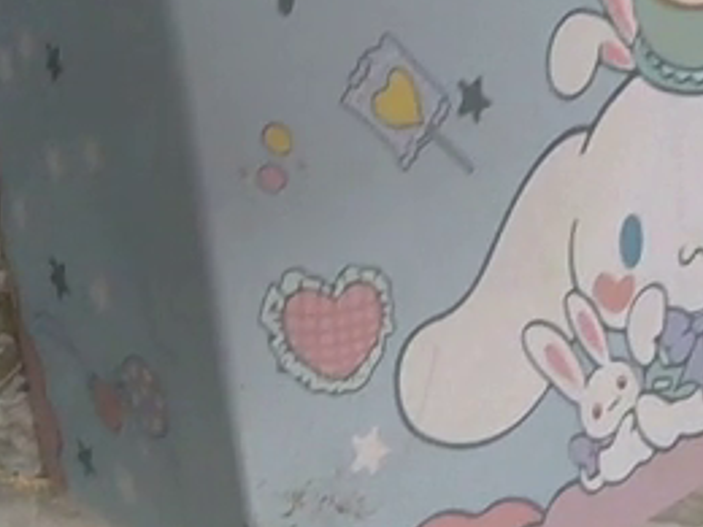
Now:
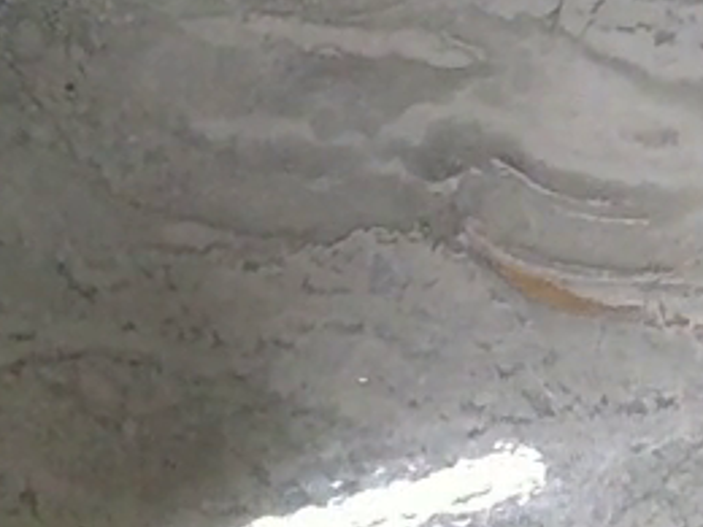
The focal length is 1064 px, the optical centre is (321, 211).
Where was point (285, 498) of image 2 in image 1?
out of view
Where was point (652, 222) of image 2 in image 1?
out of view
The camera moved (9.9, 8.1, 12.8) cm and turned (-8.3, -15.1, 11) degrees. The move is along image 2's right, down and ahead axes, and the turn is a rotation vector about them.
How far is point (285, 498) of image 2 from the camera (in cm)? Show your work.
In image 1: out of view, so can't triangulate
Depth by eye ≈ 11.7 cm
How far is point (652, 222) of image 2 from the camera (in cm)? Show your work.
In image 1: out of view, so can't triangulate
Depth by eye ≈ 13.4 cm
